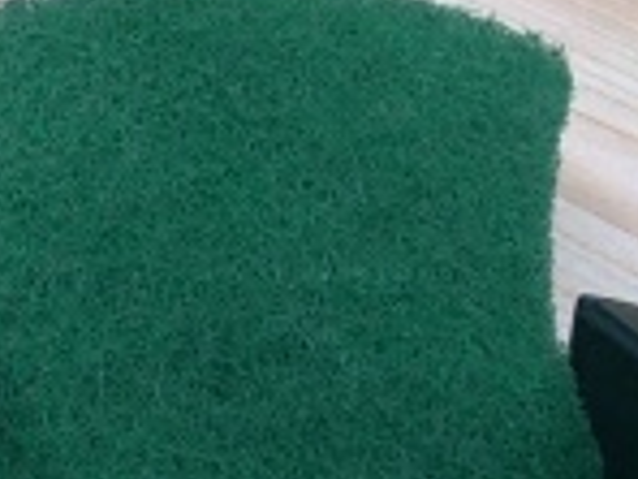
<question>Please tell me the depth of the spot at pixel <467, 75> as seen from the camera. A rough figure will do.</question>
<answer>4in.</answer>
<question>i need the depth for the sponge at <260, 412>
A rough figure will do.</question>
<answer>3in.</answer>
<question>distance from the spot at pixel <480, 394> to the spot at pixel <489, 135>? A rough figure will do.</question>
<answer>1in.</answer>
